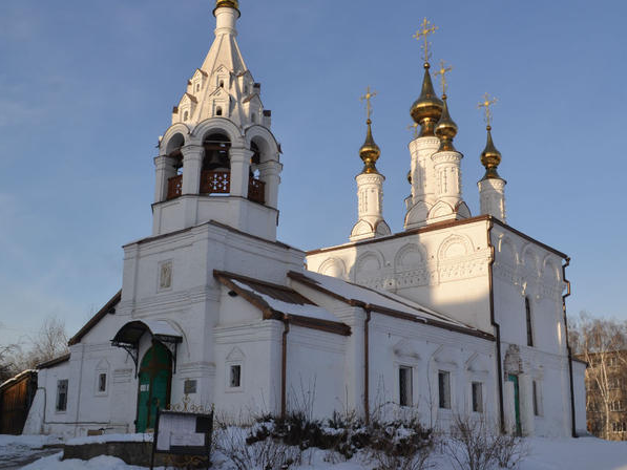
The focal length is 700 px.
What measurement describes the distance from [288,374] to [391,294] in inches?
406

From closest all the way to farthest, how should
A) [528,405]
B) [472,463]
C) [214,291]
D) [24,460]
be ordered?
[472,463] < [24,460] < [214,291] < [528,405]

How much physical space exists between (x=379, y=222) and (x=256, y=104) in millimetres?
12924

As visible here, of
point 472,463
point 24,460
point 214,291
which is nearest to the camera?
point 472,463

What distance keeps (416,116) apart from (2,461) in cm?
2089

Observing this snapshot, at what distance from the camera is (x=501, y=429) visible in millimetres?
19835

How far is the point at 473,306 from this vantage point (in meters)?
22.7

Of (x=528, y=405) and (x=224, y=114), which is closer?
(x=224, y=114)

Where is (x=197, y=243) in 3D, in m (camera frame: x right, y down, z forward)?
(-2.67, 0.20, 16.07)

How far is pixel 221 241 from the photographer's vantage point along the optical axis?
1618 cm

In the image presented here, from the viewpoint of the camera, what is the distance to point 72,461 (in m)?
10.6

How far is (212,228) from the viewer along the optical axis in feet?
52.5

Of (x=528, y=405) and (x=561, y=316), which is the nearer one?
(x=528, y=405)

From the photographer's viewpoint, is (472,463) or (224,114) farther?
(224,114)

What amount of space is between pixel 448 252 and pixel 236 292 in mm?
10652

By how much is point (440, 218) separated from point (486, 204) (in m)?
3.58

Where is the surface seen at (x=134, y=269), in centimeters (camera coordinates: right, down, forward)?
(-445, 85, 1737)

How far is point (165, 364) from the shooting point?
1576 cm

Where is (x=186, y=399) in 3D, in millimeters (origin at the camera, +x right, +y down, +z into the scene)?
(-2494, 3224, 13723)

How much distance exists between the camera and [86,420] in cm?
1730

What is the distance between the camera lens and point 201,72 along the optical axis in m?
18.1

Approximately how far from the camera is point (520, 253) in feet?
81.1

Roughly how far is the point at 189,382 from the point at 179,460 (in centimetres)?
504
